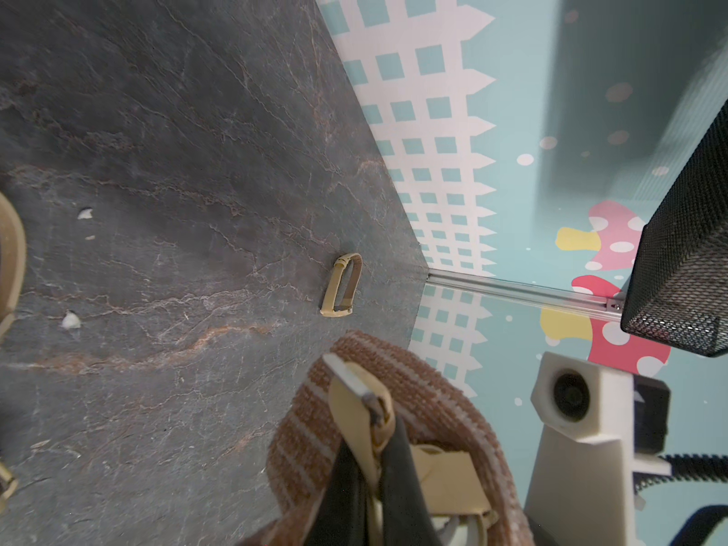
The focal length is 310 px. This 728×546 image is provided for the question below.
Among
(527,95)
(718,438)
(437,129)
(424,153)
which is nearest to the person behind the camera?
(527,95)

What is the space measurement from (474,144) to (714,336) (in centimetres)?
32.9

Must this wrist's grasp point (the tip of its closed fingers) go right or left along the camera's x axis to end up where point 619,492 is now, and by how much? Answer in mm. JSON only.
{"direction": "right", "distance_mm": 98}

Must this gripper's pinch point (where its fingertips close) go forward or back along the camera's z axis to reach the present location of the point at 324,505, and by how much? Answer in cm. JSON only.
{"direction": "back", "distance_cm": 3.2}

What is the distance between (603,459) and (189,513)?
297 millimetres

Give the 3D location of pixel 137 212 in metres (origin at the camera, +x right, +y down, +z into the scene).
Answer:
(-0.138, -0.035, 0.190)

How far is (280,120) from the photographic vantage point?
275mm

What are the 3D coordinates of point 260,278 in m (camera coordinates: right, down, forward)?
(-0.094, 0.004, 0.284)

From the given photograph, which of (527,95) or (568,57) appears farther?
(527,95)

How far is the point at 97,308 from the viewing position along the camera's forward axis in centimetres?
18.1

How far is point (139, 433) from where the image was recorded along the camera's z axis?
0.212m

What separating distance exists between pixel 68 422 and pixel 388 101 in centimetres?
42.4

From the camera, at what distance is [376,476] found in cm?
7.2

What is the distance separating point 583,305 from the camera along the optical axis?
0.663 metres

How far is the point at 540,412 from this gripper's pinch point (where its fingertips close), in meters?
0.104

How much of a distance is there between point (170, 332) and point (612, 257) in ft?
2.182

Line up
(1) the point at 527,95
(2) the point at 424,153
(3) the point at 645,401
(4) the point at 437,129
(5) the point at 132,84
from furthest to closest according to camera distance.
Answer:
(2) the point at 424,153 > (4) the point at 437,129 > (1) the point at 527,95 > (5) the point at 132,84 > (3) the point at 645,401

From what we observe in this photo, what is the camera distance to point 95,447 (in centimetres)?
19.1

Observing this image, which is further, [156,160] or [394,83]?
[394,83]

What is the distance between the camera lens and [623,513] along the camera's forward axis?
0.117 metres

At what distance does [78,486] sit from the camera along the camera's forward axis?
18.7cm

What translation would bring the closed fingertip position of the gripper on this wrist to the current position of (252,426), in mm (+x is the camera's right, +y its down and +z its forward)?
(-111, 92, 209)

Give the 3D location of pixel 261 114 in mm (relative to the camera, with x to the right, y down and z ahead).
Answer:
(-85, -125, 257)

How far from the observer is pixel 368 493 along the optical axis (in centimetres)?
7.0

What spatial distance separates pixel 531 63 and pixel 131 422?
0.456 m

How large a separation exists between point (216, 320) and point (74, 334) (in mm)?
87

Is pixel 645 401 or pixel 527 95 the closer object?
pixel 645 401
